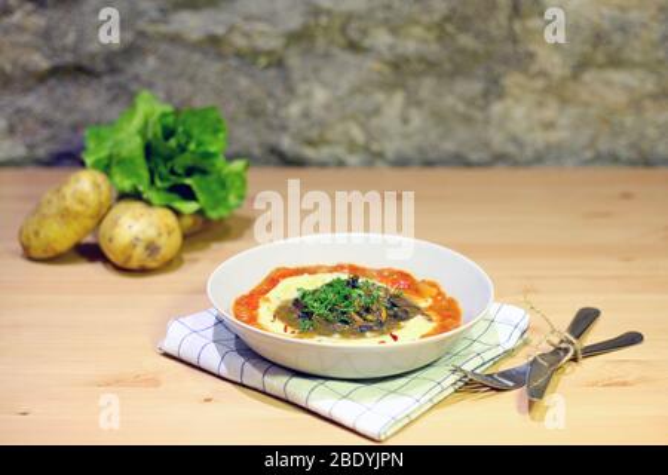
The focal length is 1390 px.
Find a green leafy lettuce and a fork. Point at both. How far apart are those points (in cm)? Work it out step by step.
Green leafy lettuce: at (169, 158), depth ~ 137.3 cm
Fork: at (523, 370), depth ~ 110.8 cm
Gap in the image plane ~ 36.3 cm
Depth gap = 137.3 - 110.8 = 26.5 cm
Straight-line distance = sqrt(gap in the image plane**2 + depth gap**2) = sqrt(36.3**2 + 26.5**2) = 44.9 cm
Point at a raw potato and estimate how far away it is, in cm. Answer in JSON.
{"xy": [66, 214], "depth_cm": 132.0}
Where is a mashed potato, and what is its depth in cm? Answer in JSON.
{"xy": [315, 282], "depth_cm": 118.4}
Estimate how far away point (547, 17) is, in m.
1.583
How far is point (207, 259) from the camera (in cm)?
136.3
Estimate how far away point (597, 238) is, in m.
1.413
